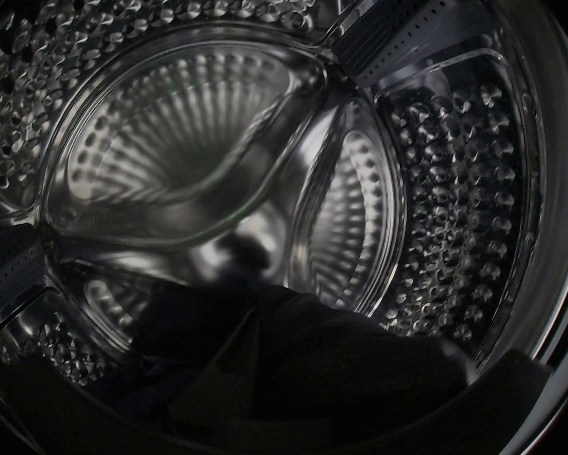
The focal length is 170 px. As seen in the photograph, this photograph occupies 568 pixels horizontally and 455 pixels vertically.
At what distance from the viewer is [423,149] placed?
19.0 cm

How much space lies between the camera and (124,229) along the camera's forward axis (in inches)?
4.88

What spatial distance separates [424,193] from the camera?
214 millimetres

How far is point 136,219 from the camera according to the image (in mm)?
127

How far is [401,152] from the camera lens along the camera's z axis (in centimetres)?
21.6
